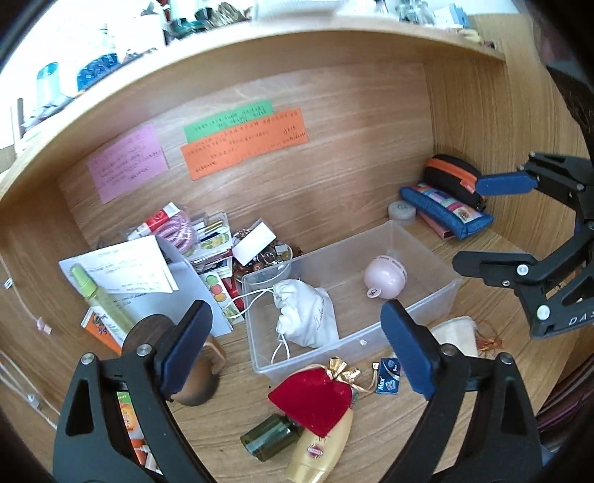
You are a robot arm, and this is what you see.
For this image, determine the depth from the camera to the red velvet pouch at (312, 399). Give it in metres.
0.191 m
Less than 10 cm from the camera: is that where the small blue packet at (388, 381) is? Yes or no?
no
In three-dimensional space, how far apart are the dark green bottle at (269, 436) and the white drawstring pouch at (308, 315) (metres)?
0.152 m
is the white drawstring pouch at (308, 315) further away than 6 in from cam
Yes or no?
yes
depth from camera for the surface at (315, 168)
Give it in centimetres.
39.9 cm
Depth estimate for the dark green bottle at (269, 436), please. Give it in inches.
6.5 in
